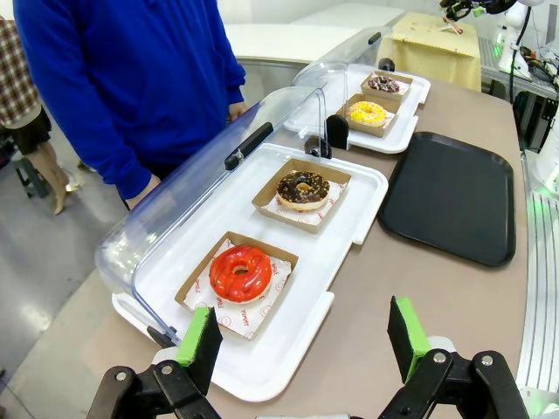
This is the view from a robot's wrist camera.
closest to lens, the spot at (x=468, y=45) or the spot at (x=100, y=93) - the spot at (x=100, y=93)
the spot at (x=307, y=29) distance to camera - 1.49 m
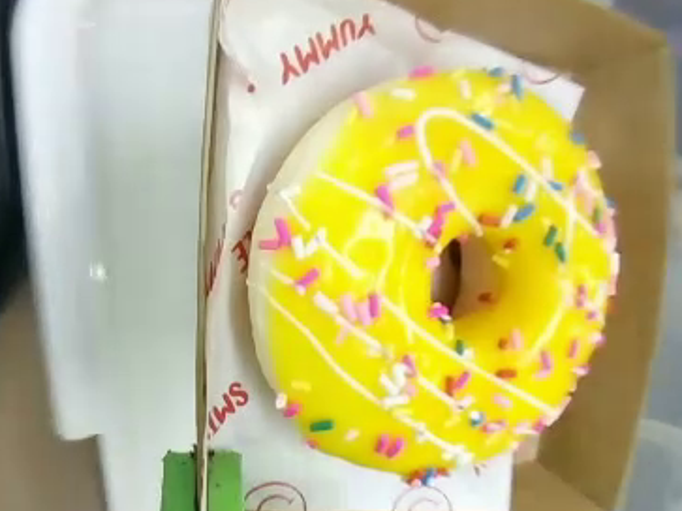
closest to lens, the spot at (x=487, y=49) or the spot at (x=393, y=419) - the spot at (x=393, y=419)
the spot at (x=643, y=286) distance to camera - 0.17 m
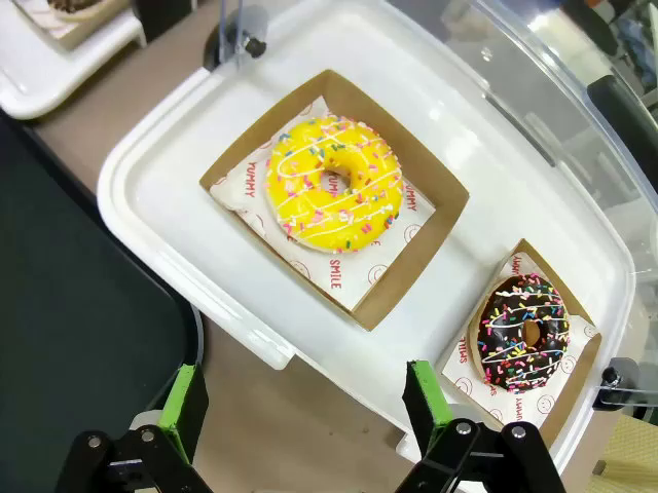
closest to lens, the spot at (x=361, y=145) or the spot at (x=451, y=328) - the spot at (x=361, y=145)
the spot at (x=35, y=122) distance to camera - 0.23 m
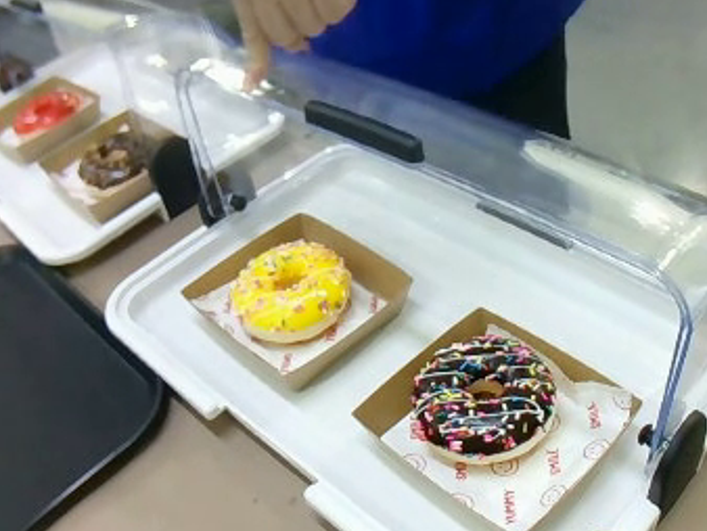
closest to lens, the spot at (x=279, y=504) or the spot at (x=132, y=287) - the spot at (x=279, y=504)
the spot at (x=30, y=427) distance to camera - 0.56 m
